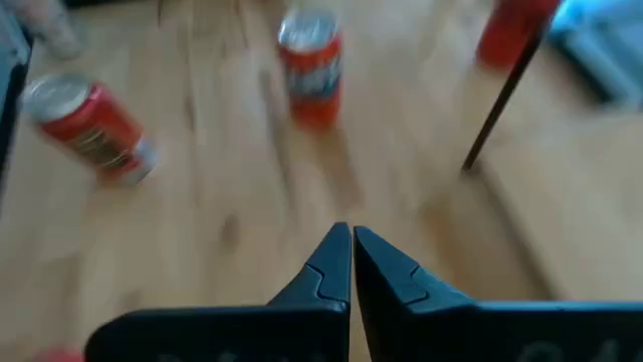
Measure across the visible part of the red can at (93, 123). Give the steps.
True size ≈ 5.8 cm
Edges: (69, 148), (116, 101)
Apparent size = √((116 - 69)² + (148 - 101)²) = 66 px
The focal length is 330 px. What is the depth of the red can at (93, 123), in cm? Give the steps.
Depth = focal length × true size / apparent size = 330 × 5.8 / 66 = 29.0 cm
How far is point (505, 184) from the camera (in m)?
0.316
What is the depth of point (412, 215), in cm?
35.2
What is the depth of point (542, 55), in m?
0.454
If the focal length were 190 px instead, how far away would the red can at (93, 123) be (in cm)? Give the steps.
Depth = focal length × true size / apparent size = 190 × 5.8 / 66 = 16.7 cm
